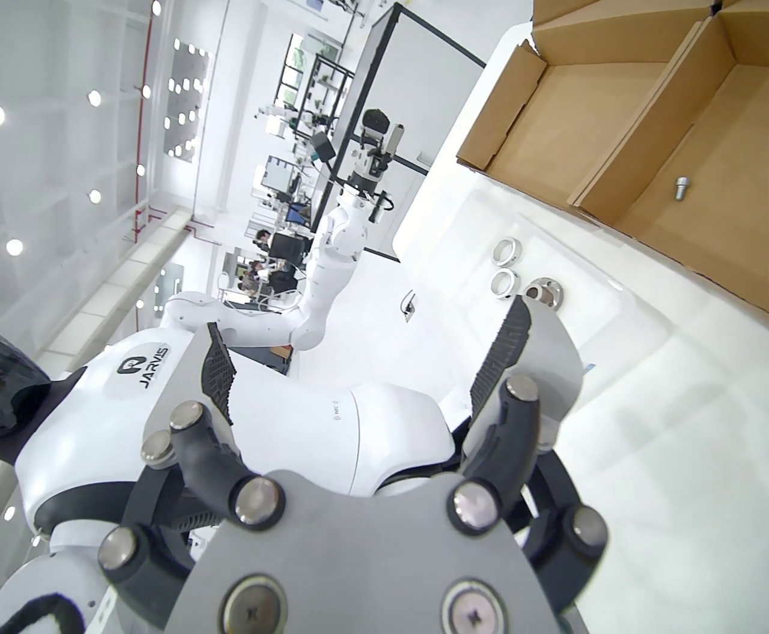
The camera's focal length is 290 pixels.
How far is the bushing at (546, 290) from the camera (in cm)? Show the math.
Actual size ≈ 4.4 cm
Endpoints: (531, 283), (563, 299)
Size in the image = sqrt((563 - 531)^2 + (299 - 283)^2) = 36 px
Distance = focal length * actual size / size in the image = 290 * 4.4 / 36 = 35.4 cm
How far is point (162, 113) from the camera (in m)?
5.555
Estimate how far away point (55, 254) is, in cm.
458.2
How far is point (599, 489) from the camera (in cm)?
27.3
